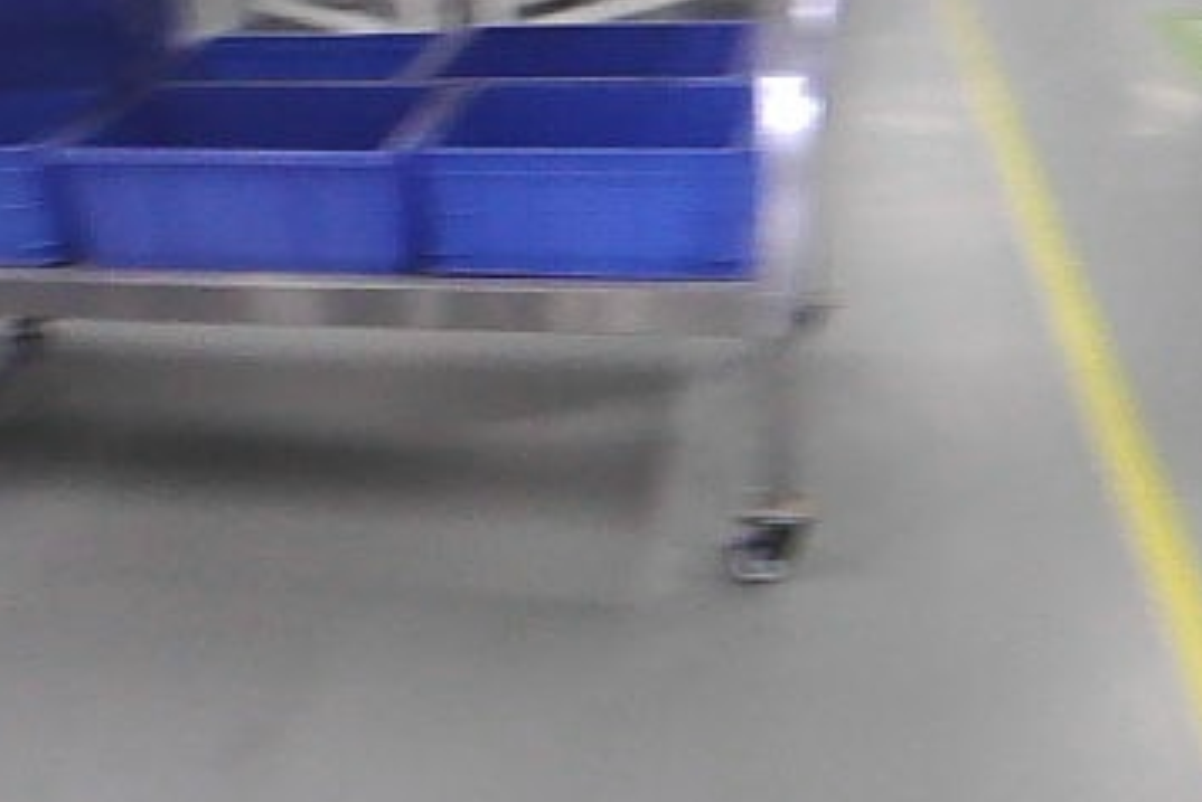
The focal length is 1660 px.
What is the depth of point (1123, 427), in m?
2.454
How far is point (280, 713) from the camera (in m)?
1.974
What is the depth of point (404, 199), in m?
2.052
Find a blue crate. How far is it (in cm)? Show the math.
Position in the image: (626, 182)
Endpoints: (421, 179), (757, 179)
Apparent size = 757 - 421 = 336 px
Real size ≈ 40.7 cm
Depth = focal length · real size / apparent size = 1660 · 40.7 / 336 = 201.1 cm
